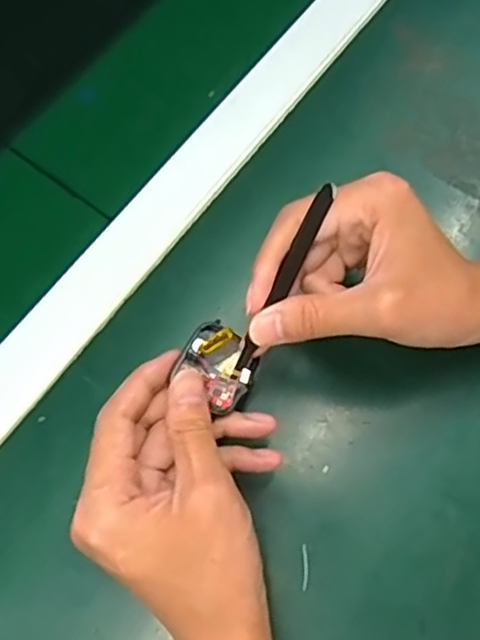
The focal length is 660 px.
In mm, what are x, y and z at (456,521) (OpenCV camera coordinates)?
(121, 112, 359)

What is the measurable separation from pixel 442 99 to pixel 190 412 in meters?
0.285

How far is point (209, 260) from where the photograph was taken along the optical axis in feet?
1.369

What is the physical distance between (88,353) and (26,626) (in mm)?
147

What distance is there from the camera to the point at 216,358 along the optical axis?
1.136ft

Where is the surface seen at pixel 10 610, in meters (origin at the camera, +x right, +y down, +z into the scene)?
(-0.119, 0.151, 0.354)

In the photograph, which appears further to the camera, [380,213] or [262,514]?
[262,514]

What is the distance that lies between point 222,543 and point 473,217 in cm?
26.3

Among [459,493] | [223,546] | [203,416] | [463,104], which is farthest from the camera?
[463,104]

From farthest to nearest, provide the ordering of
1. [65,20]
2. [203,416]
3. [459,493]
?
[65,20]
[459,493]
[203,416]

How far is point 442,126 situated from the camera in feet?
1.439

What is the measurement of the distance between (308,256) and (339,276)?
0.99 inches

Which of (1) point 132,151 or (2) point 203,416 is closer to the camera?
(2) point 203,416

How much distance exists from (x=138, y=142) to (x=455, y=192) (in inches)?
8.44

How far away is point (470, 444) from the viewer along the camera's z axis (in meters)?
0.372

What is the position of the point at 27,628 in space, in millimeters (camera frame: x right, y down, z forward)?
(-110, 160, 352)

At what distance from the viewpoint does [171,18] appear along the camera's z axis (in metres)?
0.467

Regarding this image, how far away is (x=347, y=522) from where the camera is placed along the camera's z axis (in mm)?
361

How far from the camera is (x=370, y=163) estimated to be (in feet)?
1.421

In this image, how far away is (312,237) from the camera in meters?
0.313

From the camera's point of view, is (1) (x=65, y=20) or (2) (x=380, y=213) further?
(1) (x=65, y=20)

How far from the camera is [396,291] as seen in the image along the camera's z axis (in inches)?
11.64

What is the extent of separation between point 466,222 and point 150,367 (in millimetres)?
228
